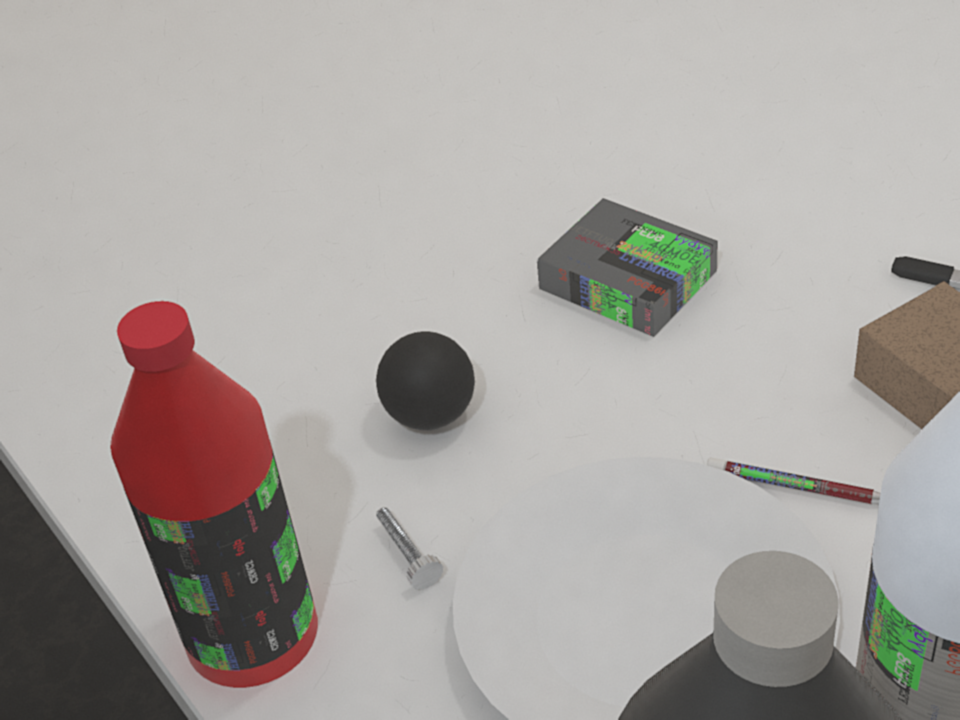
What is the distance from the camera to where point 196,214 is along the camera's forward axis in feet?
3.371

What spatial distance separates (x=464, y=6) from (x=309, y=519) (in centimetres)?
54.9

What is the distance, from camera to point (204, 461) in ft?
2.074

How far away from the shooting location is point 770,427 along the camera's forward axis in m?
0.831

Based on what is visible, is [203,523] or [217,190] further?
[217,190]

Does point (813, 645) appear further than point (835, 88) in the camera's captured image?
No

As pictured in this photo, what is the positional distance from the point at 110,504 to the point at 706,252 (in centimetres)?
38.6

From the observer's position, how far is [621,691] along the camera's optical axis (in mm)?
708

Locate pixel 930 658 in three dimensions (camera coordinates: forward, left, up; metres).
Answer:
(0.552, -0.169, -0.112)

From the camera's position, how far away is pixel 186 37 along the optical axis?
120.7 cm

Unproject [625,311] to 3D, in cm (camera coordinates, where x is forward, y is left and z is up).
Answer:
(89.5, -8.8, 2.9)

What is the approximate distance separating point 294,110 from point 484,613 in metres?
0.512

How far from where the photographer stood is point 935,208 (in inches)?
37.77

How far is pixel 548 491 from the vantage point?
786 mm

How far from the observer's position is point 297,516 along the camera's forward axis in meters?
0.814

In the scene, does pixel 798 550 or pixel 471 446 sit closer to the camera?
pixel 798 550

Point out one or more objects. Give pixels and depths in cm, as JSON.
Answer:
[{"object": "plate", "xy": [607, 580], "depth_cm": 75.7}, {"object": "box", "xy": [628, 266], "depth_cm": 90.4}]

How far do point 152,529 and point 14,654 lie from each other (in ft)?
4.130
